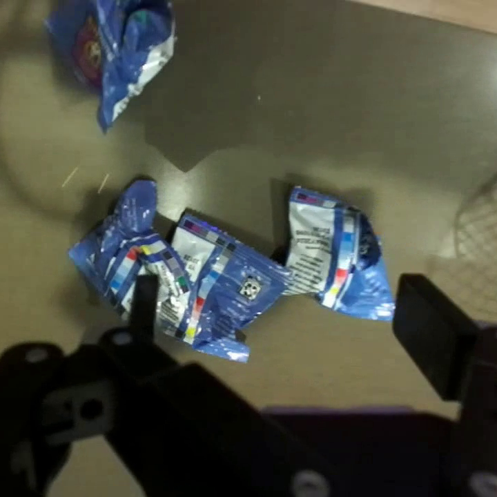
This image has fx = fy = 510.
Query: Before the grasp: does the crinkled blue pack at (x=333, y=261) fit within a 10 cm grip aperture?
[1] No
[2] Yes
Result: 2
